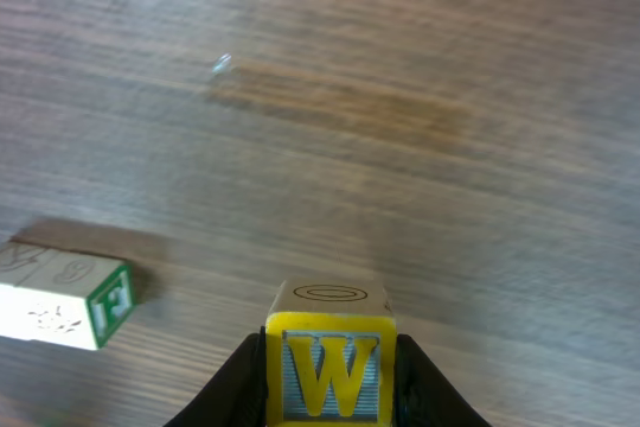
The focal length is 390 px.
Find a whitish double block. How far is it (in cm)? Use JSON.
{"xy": [44, 294], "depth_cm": 15.2}
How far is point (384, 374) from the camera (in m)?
0.084
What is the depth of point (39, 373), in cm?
22.2
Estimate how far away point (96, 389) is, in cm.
22.2
